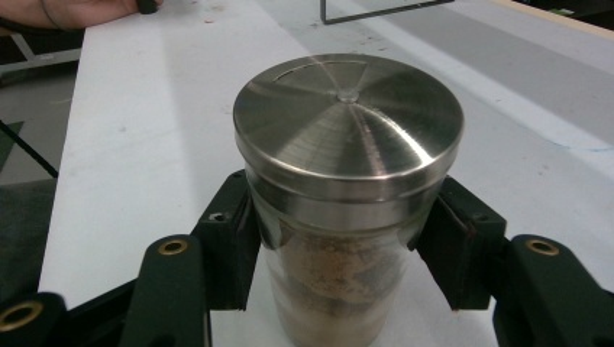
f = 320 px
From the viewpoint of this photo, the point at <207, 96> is 10.5 inches away.
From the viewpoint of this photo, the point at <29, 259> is 12.4 inches away.
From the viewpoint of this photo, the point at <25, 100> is 63.0 inches away.
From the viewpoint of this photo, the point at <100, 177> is 7.9 inches away.
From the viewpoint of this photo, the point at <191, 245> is 2.5 inches away.
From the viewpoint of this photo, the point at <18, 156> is 51.1 inches away.
